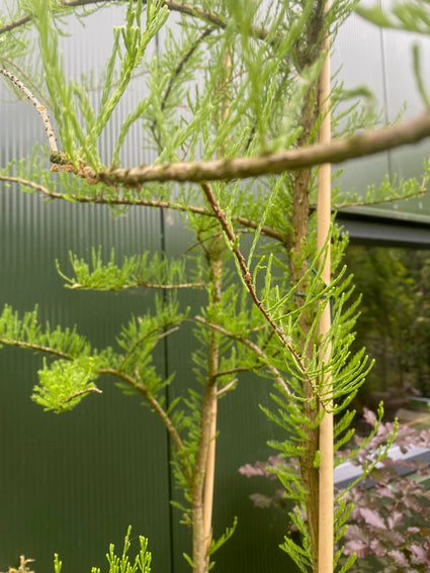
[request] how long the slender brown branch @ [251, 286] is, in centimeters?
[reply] around 21.7 centimeters
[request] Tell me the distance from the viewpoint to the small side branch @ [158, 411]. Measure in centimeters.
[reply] around 121.5 centimeters
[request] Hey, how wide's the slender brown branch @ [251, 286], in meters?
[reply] around 0.006 meters
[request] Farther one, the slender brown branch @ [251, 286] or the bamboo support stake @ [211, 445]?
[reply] the bamboo support stake
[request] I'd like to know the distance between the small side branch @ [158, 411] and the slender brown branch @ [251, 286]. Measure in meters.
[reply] around 0.572 meters
